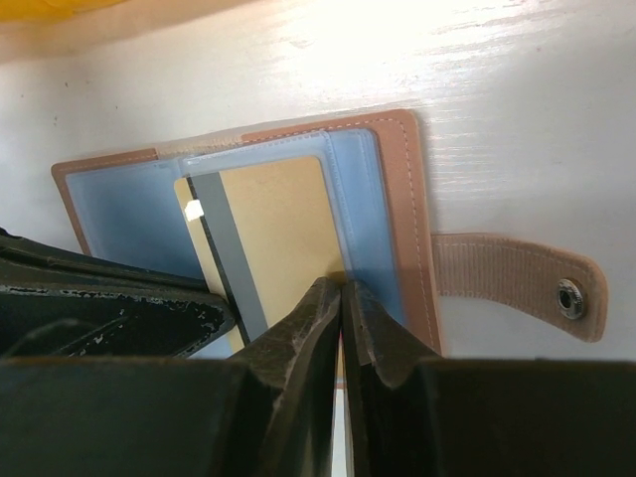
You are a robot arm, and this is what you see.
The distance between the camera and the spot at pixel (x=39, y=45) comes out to 19 centimetres.
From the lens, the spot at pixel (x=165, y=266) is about 19 centimetres away.
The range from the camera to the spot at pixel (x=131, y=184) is 19 centimetres.
